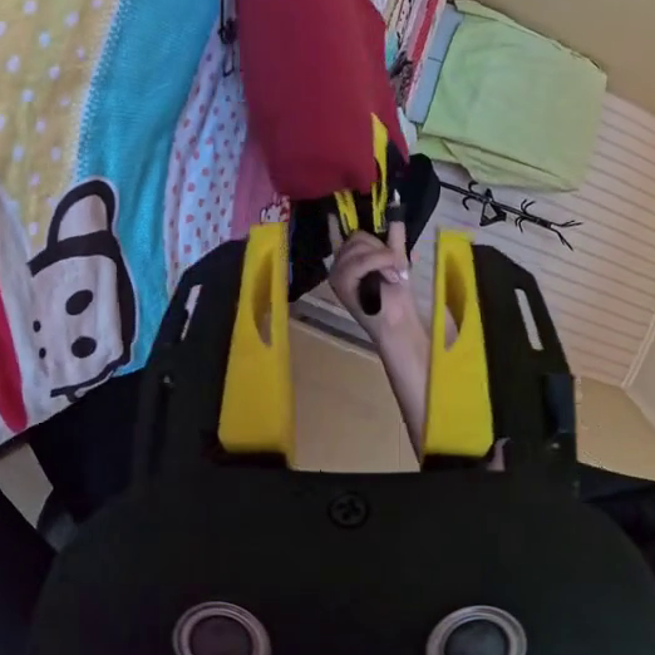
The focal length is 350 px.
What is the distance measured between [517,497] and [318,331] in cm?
184.3

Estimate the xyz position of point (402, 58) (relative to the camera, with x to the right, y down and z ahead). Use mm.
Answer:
(171, -634, 662)

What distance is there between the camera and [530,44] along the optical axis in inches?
51.88

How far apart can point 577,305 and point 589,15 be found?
6.302 ft

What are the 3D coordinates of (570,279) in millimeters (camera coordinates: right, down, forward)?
(1695, -257, 2100)

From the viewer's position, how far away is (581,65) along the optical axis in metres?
1.324

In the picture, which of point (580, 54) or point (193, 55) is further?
point (580, 54)

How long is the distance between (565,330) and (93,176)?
9.069 feet

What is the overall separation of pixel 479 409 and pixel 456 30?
85.20 inches

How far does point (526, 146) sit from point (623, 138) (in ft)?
3.181

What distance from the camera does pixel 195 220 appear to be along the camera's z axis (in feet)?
0.968

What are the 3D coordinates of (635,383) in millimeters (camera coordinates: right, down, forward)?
(2490, 638, 2262)

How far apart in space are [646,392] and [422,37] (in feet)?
9.679

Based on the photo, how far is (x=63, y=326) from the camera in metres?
0.193

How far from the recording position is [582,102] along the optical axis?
1426 mm

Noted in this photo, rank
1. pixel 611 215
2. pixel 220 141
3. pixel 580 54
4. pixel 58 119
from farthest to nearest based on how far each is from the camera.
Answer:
pixel 611 215 > pixel 580 54 > pixel 220 141 > pixel 58 119

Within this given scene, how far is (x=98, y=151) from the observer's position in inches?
6.56

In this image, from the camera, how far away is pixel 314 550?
5.2cm

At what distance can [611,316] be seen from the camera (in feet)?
7.106

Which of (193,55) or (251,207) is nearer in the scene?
(193,55)

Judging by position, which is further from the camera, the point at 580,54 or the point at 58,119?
the point at 580,54

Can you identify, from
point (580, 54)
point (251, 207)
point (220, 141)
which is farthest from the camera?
point (580, 54)

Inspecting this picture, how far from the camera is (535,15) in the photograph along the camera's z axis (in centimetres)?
115.5
